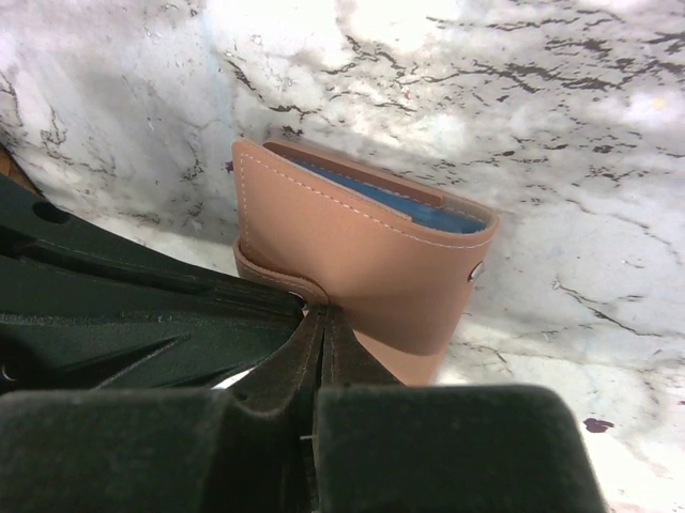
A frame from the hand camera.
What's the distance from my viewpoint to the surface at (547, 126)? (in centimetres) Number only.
9.2
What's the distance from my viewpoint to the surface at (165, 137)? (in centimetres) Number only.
15.4
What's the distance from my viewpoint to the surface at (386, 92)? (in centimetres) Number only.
10.4
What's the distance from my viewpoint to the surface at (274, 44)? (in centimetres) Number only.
11.0
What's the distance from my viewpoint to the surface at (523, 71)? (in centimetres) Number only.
8.7
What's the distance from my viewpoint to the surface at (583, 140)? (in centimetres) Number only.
9.0
